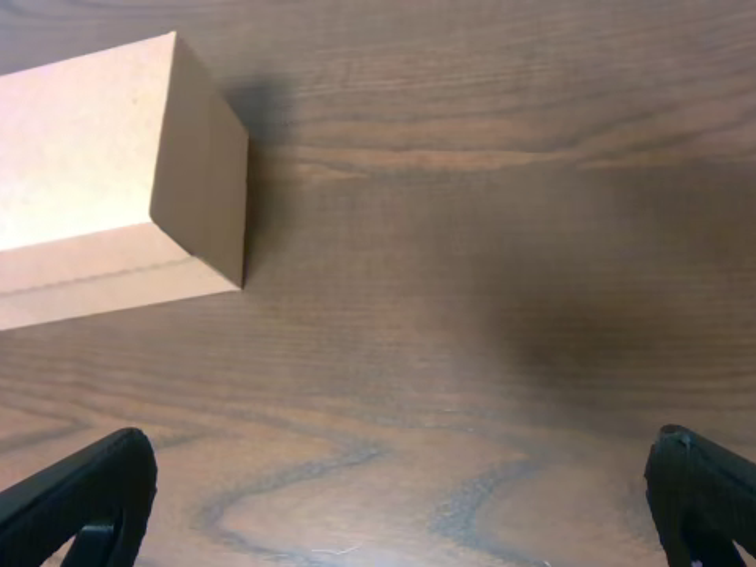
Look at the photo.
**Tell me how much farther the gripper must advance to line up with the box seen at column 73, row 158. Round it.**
approximately 21 cm

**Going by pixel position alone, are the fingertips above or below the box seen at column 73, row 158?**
below

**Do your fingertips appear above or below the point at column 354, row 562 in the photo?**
above

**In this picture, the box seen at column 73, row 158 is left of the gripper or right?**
left

